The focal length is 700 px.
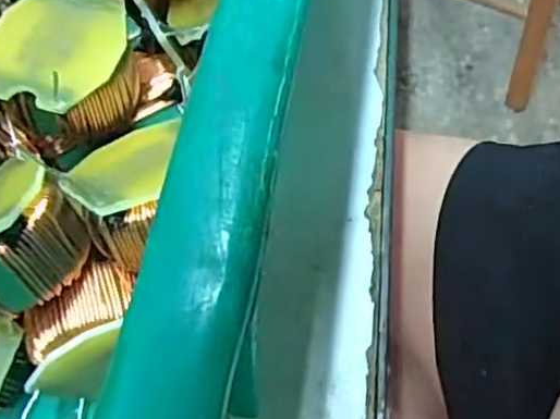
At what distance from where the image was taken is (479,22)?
1.170 metres

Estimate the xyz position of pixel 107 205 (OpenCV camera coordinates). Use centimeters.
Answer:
(-3.1, -0.1, 12.6)

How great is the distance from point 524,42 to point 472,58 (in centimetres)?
12.5

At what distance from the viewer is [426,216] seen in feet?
1.536

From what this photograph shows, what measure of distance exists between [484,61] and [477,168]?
0.770 meters

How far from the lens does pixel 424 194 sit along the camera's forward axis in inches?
18.78

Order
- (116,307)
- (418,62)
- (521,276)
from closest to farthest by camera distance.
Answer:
1. (116,307)
2. (521,276)
3. (418,62)

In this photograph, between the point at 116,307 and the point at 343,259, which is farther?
the point at 343,259

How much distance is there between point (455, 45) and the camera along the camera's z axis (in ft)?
3.847

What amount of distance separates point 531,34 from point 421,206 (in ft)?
2.231

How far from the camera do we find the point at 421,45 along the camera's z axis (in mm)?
1177

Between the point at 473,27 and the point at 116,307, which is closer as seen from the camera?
the point at 116,307

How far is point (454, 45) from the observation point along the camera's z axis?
1172mm

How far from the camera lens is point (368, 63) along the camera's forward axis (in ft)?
0.655

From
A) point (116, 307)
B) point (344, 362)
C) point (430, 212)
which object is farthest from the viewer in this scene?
point (430, 212)

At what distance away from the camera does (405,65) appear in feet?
3.765

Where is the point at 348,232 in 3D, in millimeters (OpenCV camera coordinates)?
(17, 6, 173)

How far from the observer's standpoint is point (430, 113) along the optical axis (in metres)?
1.102

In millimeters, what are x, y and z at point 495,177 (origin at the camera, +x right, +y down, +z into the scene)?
(134, -20, 432)

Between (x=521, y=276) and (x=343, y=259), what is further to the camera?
(x=521, y=276)

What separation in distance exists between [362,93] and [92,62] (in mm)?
82

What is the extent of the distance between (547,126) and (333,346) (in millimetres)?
1019
